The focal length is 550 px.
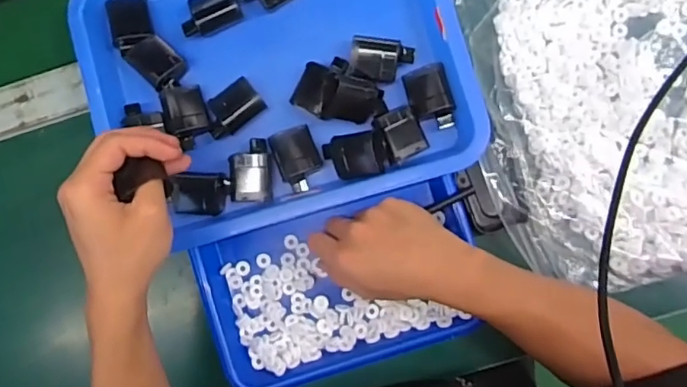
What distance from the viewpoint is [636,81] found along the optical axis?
49.8 cm

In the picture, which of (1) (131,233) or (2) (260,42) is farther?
(2) (260,42)

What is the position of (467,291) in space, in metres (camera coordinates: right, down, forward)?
(0.098, 0.078, 0.439)

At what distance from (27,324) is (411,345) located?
1.886 feet

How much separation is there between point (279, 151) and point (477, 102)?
0.173 m

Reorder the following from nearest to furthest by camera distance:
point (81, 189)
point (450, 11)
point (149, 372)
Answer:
1. point (81, 189)
2. point (149, 372)
3. point (450, 11)

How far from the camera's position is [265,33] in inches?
20.27

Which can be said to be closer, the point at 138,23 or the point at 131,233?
the point at 131,233

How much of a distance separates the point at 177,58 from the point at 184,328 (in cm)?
26.3

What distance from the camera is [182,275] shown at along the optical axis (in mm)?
534

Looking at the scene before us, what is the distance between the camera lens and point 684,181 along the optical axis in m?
0.491

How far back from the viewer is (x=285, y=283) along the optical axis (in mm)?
520

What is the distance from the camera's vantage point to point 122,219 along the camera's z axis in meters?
0.370

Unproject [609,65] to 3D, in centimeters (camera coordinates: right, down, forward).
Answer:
(24.4, -11.7, 50.7)

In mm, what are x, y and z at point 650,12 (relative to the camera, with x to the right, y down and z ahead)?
(284, -167, 513)

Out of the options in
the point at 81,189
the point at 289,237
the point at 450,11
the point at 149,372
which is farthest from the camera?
the point at 289,237

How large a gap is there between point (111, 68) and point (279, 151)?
0.595ft

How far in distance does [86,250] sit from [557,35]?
0.437m

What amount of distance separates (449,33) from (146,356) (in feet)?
1.159

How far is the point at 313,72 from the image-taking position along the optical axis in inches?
19.28

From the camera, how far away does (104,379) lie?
392 mm

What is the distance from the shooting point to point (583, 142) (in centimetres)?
49.7
